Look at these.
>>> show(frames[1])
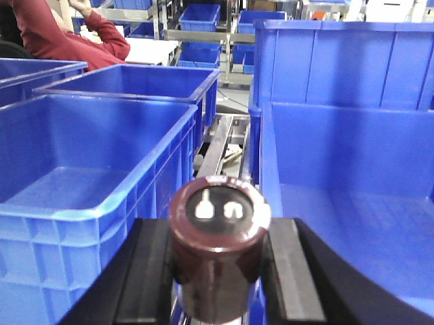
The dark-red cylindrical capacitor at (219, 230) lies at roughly 94mm from the camera.
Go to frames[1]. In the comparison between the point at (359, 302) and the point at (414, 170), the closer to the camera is the point at (359, 302).
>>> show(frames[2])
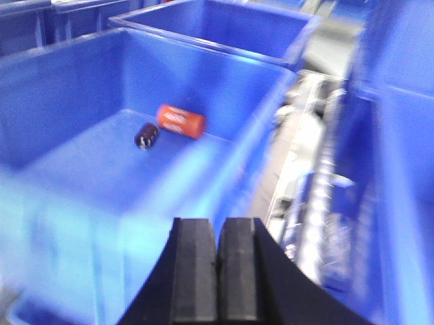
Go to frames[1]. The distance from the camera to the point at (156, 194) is 426mm.
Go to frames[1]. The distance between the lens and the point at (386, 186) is 632mm.
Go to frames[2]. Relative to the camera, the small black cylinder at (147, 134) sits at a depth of 567mm.
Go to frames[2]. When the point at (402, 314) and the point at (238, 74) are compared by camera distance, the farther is the point at (238, 74).
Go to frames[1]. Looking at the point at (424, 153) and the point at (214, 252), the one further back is the point at (424, 153).
